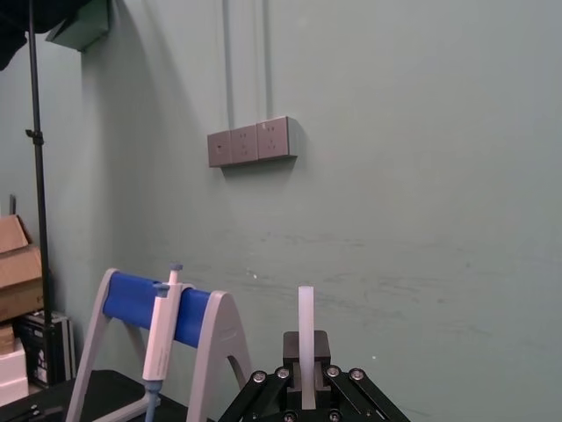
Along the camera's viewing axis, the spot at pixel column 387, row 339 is 681 millimetres out.
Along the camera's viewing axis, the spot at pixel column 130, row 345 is 1286 millimetres out.
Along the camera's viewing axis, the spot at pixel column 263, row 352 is 872 millimetres out.
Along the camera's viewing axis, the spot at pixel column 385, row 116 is 668 millimetres out.
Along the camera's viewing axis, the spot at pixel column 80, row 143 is 1419 millimetres out.
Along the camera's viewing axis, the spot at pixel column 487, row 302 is 576 millimetres out.
